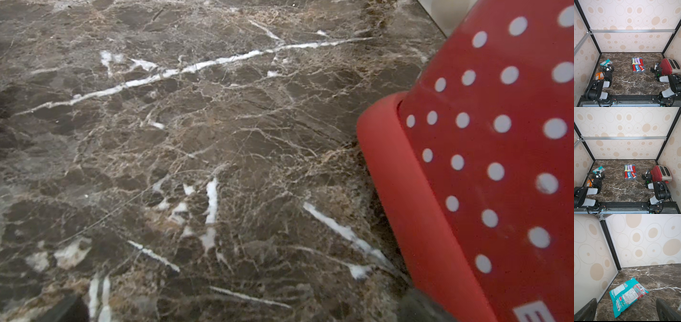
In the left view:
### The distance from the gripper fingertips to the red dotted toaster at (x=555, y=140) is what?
Roughly 111 millimetres.

